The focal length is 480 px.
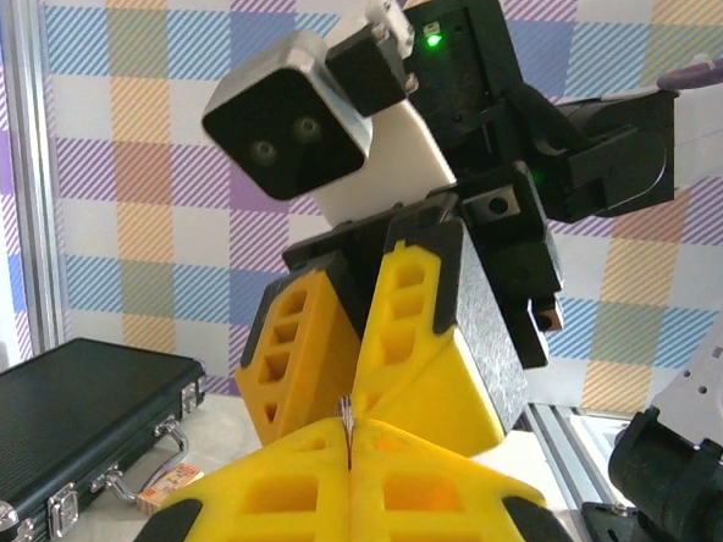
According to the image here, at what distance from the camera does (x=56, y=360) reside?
578 mm

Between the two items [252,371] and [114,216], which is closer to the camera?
[252,371]

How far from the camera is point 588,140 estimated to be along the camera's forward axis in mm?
222

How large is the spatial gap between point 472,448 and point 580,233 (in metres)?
0.602

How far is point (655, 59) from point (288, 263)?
621 mm

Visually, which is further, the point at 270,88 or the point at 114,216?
the point at 114,216

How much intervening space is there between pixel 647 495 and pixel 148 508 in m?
0.420

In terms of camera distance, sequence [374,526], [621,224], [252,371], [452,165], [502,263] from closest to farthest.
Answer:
1. [374,526]
2. [252,371]
3. [502,263]
4. [452,165]
5. [621,224]

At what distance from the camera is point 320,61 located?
13.7 cm

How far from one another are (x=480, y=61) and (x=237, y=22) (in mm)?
521

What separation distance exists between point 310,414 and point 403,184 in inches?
3.55

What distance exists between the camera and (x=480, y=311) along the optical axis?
127mm

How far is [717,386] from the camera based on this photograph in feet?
1.131

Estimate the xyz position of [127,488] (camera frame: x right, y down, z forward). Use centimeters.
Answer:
(-22.3, 20.8, 44.9)

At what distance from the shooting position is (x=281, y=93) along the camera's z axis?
0.136m

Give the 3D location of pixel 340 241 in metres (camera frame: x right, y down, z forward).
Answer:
(-0.008, -0.011, 0.170)

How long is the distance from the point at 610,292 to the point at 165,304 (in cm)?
64.4

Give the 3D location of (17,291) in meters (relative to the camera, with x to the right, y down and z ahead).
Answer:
(-0.512, 0.030, 0.690)

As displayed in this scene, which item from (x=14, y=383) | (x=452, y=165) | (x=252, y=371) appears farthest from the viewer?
(x=14, y=383)

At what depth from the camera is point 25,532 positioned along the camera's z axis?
14.20 inches

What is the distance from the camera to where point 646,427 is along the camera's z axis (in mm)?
379

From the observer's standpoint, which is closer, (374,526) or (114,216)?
(374,526)

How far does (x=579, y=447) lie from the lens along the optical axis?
60.2 centimetres
